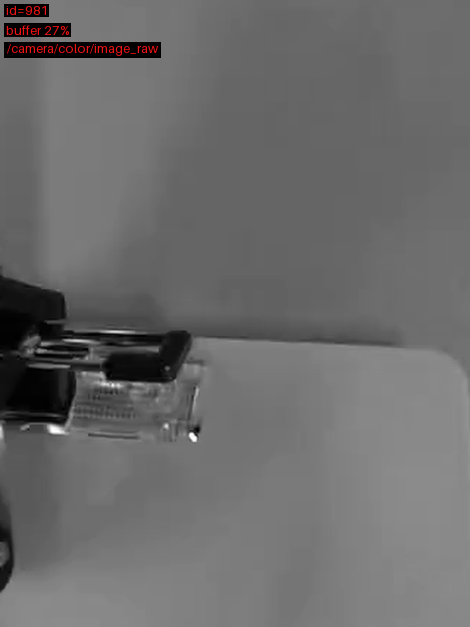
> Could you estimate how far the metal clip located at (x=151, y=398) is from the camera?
15.3cm
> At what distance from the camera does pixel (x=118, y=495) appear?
15.3cm
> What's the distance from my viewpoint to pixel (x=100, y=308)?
16.9cm
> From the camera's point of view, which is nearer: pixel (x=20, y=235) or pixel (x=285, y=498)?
pixel (x=285, y=498)
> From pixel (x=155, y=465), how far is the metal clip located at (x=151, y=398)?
1.9cm
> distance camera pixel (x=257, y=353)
15.9cm
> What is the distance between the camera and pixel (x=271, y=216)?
16.7cm
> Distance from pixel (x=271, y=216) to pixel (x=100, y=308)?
5.7cm
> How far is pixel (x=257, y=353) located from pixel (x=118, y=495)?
5.5cm
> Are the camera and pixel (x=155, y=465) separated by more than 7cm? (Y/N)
Y
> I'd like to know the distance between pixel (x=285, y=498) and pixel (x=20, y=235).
11.1cm
